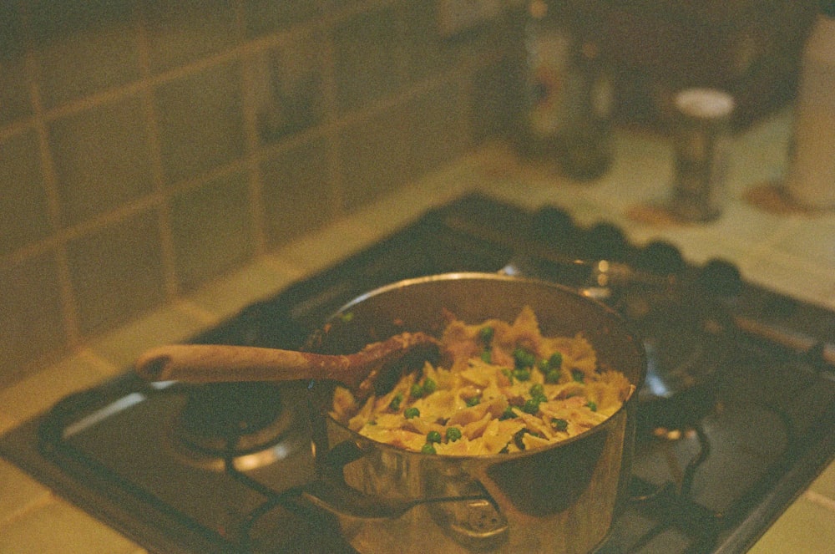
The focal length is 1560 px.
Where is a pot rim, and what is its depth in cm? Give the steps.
Position in the image: (511, 279)
Opposite edges: (313, 382), (646, 369)
Apparent size = √((646 − 313)² + (382 − 369)²) = 333 px
Real size ≈ 21.6 cm
Depth = focal length × real size ÷ apparent size = 1560 × 21.6 ÷ 333 = 101.2 cm
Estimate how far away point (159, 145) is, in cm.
122.1
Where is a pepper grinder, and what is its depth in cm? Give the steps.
Position in the image: (701, 152)
Opposite edges: (696, 221), (705, 88)
Apparent size = √((705 − 696)² + (221 − 88)²) = 133 px
Real size ≈ 11.8 cm
Depth = focal length × real size ÷ apparent size = 1560 × 11.8 ÷ 133 = 138.4 cm
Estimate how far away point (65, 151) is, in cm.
114.9
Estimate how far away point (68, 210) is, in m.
1.169
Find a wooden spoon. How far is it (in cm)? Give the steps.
Position in the image: (282, 363)
Opposite edges: (134, 368), (435, 355)
Apparent size = √((435 − 134)² + (368 − 355)²) = 301 px
Real size ≈ 17.8 cm
Depth = focal length × real size ÷ apparent size = 1560 × 17.8 ÷ 301 = 92.3 cm
